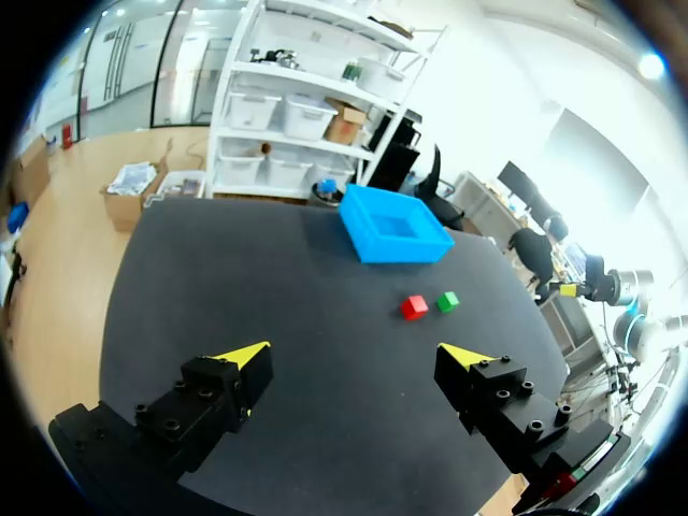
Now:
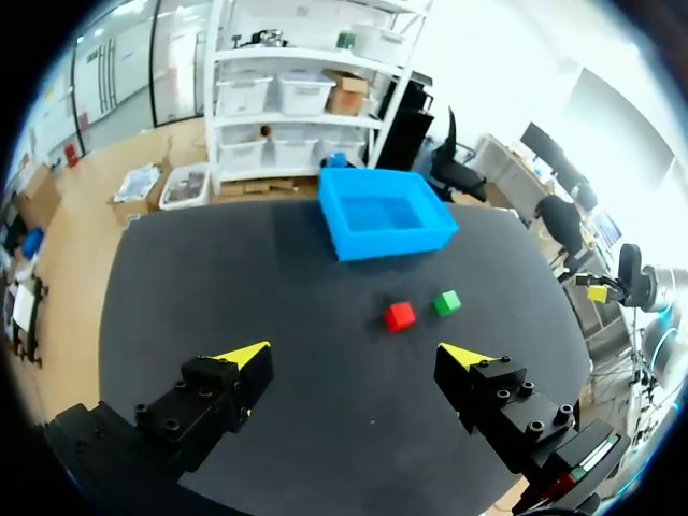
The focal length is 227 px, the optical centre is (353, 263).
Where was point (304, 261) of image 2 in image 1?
[332, 258]
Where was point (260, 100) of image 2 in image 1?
[266, 117]
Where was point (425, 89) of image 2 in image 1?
[414, 126]
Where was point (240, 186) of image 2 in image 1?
[232, 199]
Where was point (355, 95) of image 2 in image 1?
[352, 125]
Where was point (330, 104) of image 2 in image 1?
[329, 132]
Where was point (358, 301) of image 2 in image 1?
[380, 294]
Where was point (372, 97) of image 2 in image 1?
[365, 129]
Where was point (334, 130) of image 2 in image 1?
[326, 157]
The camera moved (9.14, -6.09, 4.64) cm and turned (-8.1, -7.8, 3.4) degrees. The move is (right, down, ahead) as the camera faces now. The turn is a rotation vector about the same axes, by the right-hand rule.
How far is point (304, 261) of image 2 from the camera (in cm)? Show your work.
In image 1: (332, 258)
Lens distortion: small
Without the rotation = (332, 258) rotated by (8.1, 7.8, -3.4) degrees = (362, 226)
Shift in x = 362 - 304 = 58 px
Pixels from centre = 362 - 353 = 9 px
Depth = (focal length · move right - pixels from centre · move ahead) / shift = (227 · 9.14 - 9 · 4.64) / 58 = (2074.78 - 41.76) / 58 = 2033.02 / 58 = 35.1 cm
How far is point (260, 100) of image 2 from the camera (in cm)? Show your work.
In image 1: (266, 117)
Lens distortion: too large to triangulate
Depth ≈ 91.7 cm
